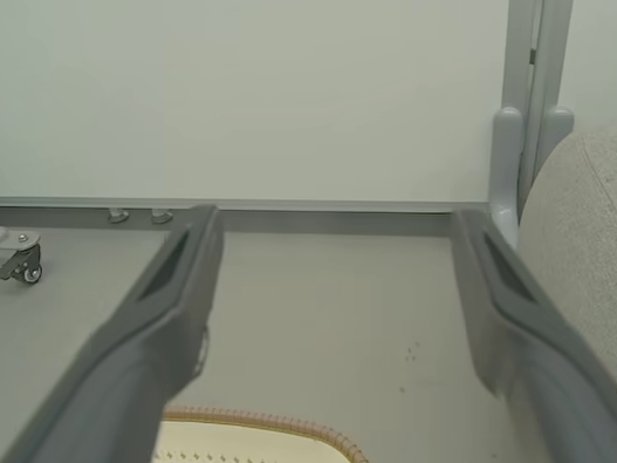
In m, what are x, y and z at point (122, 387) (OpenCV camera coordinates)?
(-0.024, 0.020, 0.075)

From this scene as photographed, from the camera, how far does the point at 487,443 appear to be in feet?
2.084

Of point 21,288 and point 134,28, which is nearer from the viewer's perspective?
point 134,28

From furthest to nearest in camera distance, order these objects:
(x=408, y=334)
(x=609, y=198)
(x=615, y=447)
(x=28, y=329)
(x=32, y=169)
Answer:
(x=32, y=169)
(x=28, y=329)
(x=408, y=334)
(x=609, y=198)
(x=615, y=447)

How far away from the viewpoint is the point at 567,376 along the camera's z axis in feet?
0.253

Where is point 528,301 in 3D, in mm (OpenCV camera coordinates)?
(33, 11, 88)

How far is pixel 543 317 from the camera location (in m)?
0.086

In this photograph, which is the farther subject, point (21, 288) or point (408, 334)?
point (21, 288)

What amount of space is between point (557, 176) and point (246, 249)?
573 millimetres

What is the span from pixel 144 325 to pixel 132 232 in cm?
100.5

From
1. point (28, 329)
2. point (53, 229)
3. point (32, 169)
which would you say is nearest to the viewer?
point (28, 329)

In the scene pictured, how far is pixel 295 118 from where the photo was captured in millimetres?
853

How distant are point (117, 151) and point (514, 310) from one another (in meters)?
0.931

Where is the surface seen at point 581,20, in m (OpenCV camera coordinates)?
(0.349, -0.269, 0.706)

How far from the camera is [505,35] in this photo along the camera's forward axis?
736 millimetres

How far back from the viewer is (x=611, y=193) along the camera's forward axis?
0.429m

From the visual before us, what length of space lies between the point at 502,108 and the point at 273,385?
1.578ft

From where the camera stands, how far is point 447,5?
2.380ft

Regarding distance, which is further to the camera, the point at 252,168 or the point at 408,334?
the point at 252,168

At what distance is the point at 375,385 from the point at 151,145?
509mm

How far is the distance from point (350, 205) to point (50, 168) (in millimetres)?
516

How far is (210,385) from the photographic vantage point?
74.0 cm

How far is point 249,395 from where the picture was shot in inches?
28.49
